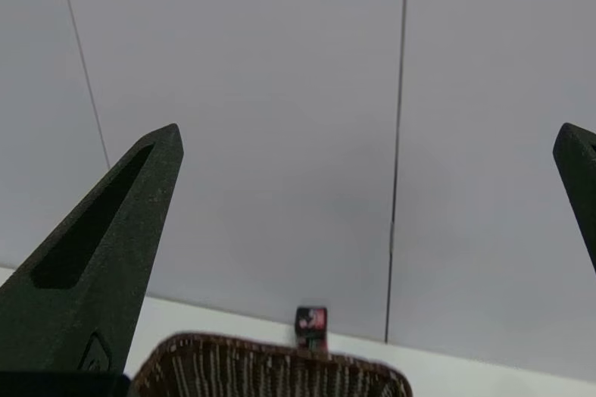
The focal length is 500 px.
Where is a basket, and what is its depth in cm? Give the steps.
Pixel: (210, 376)
Endpoints: (138, 373), (407, 382)
Apparent span = √((407 - 138)² + (382 - 373)²) = 269 px
Real span ≈ 29.4 cm
Distance from the camera = focal length × real span / apparent span = 500 × 29.4 / 269 = 54.6 cm
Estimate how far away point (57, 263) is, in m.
0.083
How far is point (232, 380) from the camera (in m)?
0.560
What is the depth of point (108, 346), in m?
0.084
